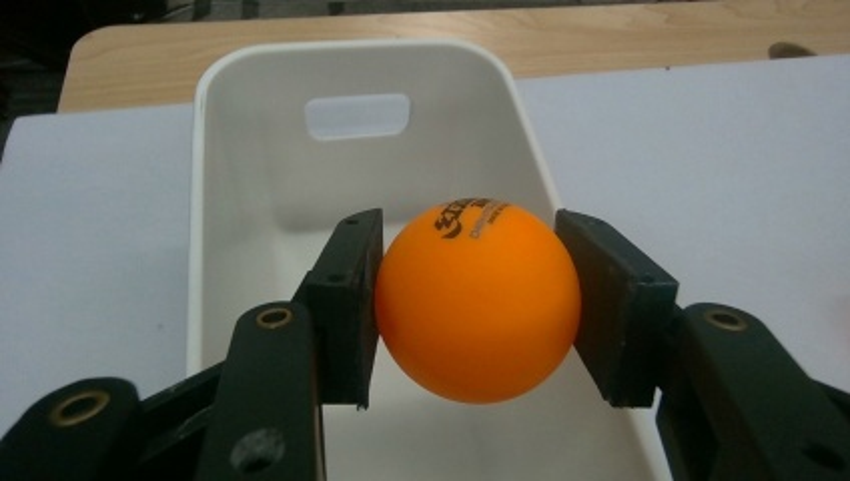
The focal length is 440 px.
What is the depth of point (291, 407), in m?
0.054
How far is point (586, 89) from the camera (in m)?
0.290
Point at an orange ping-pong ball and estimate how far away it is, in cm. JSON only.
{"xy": [478, 301], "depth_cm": 7.7}
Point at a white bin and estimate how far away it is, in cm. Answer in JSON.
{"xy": [249, 159], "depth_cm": 16.5}
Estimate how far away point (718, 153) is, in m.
0.272
